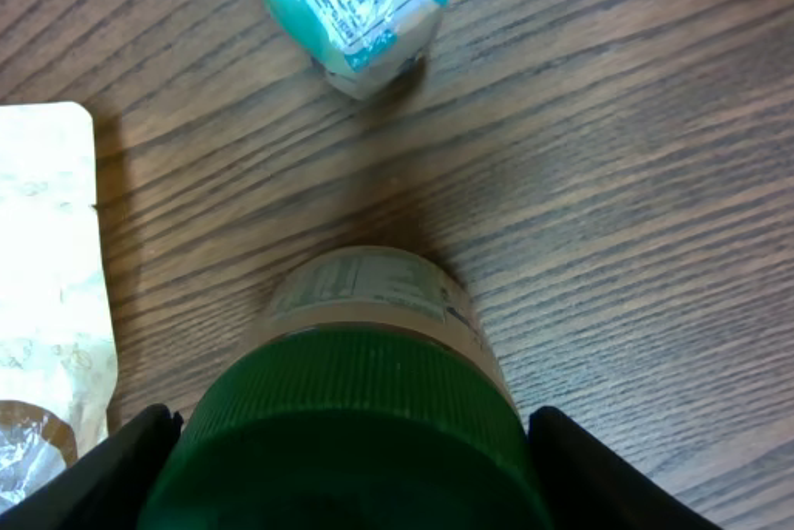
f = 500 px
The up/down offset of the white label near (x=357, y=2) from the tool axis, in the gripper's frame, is 74 mm up.
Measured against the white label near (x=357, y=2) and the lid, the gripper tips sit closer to the lid.
